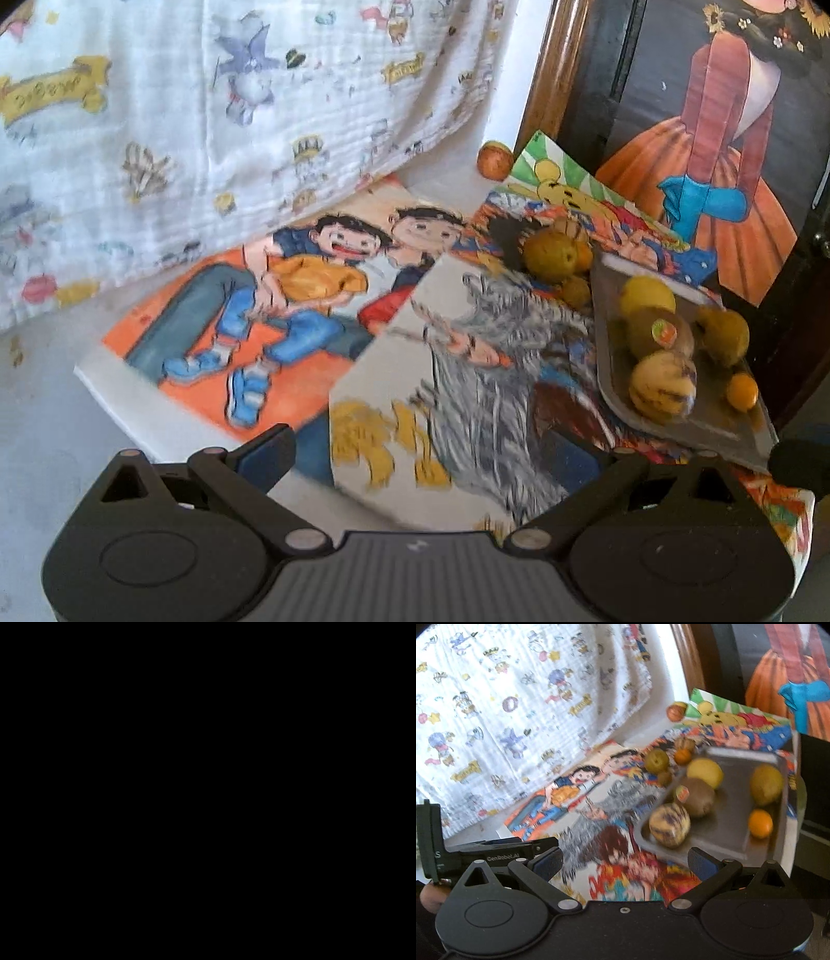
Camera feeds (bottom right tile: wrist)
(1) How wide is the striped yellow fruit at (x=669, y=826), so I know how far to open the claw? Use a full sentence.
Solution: From the image, the width of the striped yellow fruit at (x=669, y=826) is estimated at 5.3 centimeters.
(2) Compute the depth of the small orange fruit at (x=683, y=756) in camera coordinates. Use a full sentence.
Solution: The small orange fruit at (x=683, y=756) is at a depth of 38.0 centimeters.
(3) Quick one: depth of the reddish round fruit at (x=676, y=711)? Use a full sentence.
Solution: From the viewpoint of this photo, the reddish round fruit at (x=676, y=711) is 59.8 centimeters away.
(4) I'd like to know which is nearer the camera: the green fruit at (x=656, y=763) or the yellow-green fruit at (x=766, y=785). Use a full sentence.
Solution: Checking the green fruit at (x=656, y=763) against the yellow-green fruit at (x=766, y=785), the one with less depth is the yellow-green fruit.
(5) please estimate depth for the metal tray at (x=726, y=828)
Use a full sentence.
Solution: Measured from the camera, the metal tray at (x=726, y=828) is 24.1 centimeters away.
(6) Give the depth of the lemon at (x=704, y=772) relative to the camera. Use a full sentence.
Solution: The lemon at (x=704, y=772) is at a depth of 28.6 centimeters.
